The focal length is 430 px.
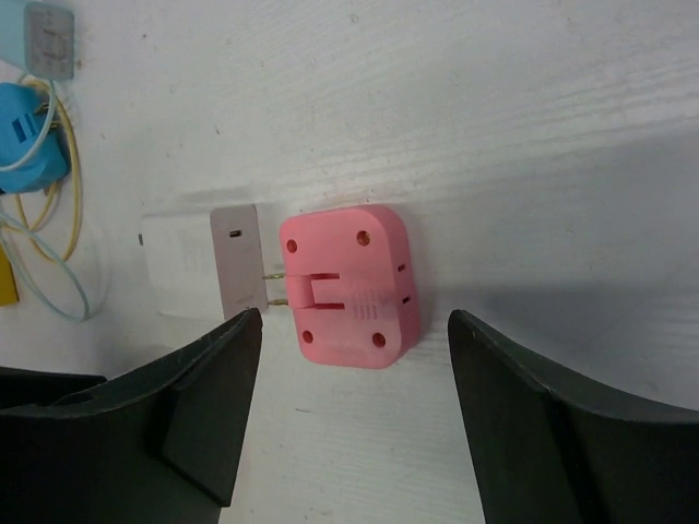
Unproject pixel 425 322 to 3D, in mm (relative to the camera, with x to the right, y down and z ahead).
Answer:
(27, 22, 173)

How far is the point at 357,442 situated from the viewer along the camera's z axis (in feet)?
0.676

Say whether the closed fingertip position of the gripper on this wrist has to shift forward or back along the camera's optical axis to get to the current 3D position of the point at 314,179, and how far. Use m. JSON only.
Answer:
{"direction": "forward", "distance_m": 0.040}

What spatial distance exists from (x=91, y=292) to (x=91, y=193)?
0.076 metres

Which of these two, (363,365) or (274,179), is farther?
(274,179)

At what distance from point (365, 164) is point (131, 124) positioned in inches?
6.44

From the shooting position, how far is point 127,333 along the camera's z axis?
302 mm

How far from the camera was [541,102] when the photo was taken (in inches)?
5.33

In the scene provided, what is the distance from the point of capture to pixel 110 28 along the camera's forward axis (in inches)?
9.65

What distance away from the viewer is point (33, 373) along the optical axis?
0.955ft

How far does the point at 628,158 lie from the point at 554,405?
0.091 meters

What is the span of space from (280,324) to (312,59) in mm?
124

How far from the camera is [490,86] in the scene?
5.61 inches

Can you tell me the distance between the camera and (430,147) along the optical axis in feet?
0.517

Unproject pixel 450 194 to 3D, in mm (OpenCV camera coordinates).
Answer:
(34, -27, 157)

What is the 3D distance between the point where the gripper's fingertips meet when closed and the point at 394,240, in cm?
3.4

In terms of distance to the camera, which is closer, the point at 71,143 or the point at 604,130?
the point at 604,130

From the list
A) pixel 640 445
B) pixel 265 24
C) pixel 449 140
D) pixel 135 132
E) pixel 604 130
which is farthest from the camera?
pixel 135 132

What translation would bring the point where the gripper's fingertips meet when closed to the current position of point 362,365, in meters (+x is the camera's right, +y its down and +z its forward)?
(0.003, 0.021, 0.024)

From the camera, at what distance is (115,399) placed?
72mm

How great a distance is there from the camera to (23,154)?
0.283 meters

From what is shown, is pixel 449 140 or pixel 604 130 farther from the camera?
pixel 449 140

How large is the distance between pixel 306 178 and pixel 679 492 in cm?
16.8

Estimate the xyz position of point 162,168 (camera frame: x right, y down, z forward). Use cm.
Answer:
(-11.2, -5.7, 24.5)

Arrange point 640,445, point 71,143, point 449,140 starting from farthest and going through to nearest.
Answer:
point 71,143
point 449,140
point 640,445

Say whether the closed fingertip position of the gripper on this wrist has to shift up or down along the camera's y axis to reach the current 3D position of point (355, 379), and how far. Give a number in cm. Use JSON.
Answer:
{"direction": "down", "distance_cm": 3.3}
